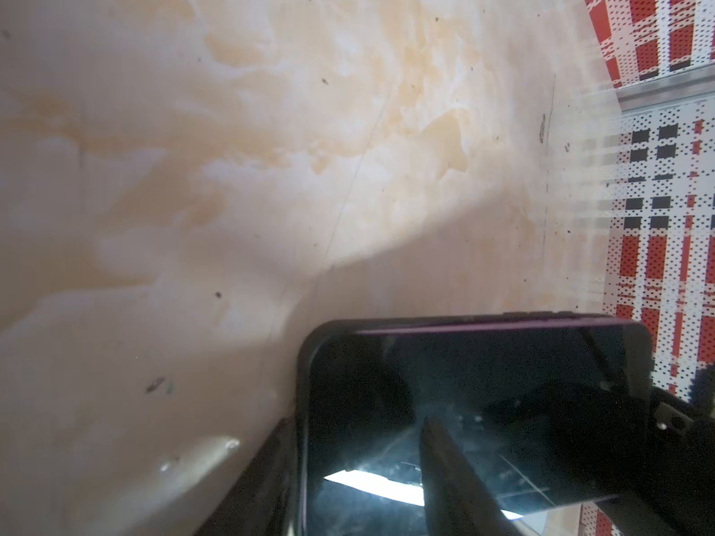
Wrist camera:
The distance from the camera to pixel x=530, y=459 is 13 centimeters.
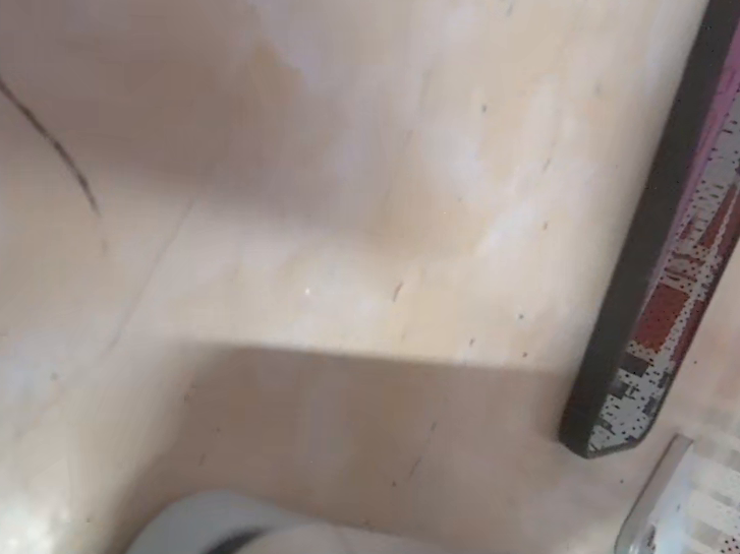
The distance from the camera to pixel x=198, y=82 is 9 centimeters.
